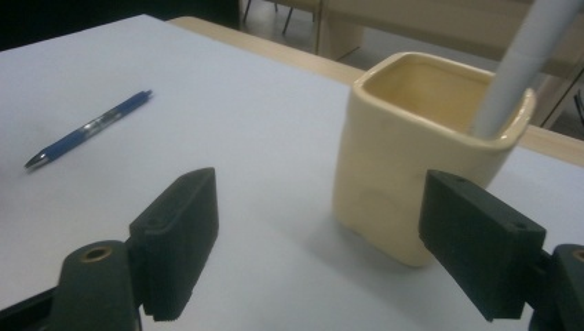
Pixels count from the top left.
Would point (570, 200) be farther from the viewpoint than point (413, 191)?
A) No
B) Yes

B

Depth of the cup at (413, 159) from the viewer?
A) 151mm
B) 301mm

A

Range to point (362, 86)?
A) 46mm
B) 166mm
C) 87mm
D) 316mm

B

